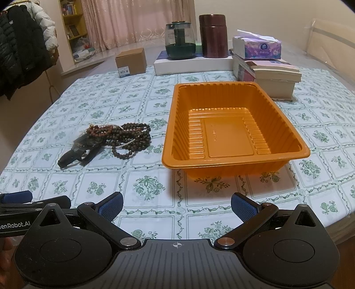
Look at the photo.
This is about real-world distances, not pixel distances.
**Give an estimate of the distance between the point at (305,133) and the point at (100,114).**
55.1 centimetres

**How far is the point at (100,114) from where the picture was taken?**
44.6 centimetres

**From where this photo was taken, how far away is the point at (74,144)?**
33.0 centimetres

